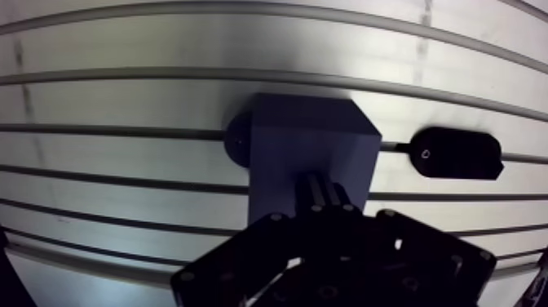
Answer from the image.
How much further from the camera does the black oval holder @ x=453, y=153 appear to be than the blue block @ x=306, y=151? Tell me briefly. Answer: Roughly 6.0 cm.
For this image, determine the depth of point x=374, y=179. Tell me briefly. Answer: 26.3 cm or so.
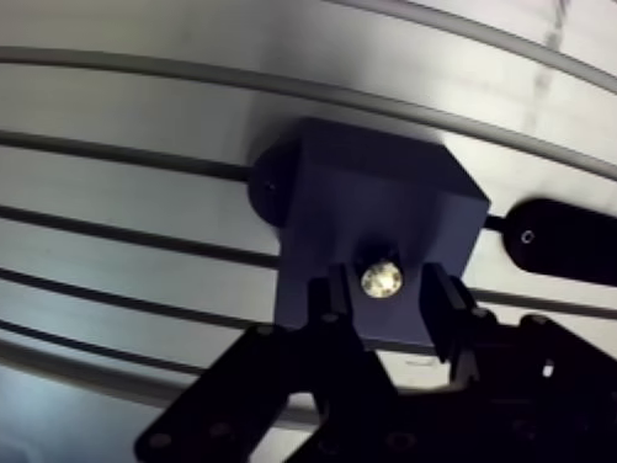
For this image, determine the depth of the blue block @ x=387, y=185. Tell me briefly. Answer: 17.2 cm or so.
